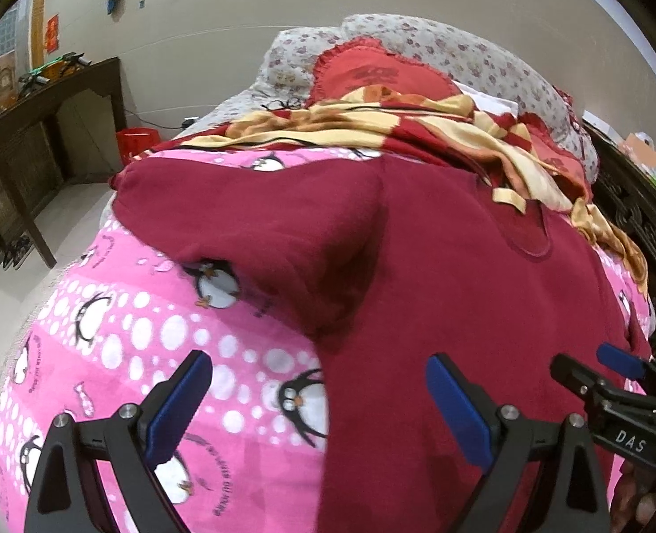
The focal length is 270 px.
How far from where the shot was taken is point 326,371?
163 millimetres

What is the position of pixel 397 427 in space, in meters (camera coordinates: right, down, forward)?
(0.043, 0.095, 0.138)

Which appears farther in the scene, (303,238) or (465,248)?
(465,248)

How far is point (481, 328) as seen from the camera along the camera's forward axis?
0.580 ft

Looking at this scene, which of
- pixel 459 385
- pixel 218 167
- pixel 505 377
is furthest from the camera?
pixel 218 167

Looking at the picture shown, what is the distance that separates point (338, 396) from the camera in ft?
0.497

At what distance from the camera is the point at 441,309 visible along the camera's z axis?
183 millimetres

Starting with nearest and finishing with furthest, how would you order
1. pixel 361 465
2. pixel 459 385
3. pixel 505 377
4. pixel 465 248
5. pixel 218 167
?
1. pixel 459 385
2. pixel 361 465
3. pixel 505 377
4. pixel 465 248
5. pixel 218 167

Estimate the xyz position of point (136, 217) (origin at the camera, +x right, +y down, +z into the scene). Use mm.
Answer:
(-210, -57, 242)

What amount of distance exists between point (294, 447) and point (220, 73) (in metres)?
1.365

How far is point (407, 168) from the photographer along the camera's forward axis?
252 millimetres

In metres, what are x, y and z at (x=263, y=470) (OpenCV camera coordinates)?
(-0.037, 0.121, 0.125)

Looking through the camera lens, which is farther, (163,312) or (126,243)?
(126,243)

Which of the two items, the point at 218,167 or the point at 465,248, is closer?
the point at 465,248

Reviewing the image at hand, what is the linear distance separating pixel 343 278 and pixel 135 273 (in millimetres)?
166

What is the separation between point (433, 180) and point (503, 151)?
0.455 ft

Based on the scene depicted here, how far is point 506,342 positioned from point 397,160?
0.637 feet

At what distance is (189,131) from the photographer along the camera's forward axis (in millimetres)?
523

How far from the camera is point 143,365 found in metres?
0.140

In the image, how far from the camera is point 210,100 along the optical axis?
40.98 inches

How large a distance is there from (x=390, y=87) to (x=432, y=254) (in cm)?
52.8

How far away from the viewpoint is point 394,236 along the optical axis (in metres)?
0.209

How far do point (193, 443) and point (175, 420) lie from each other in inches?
3.29
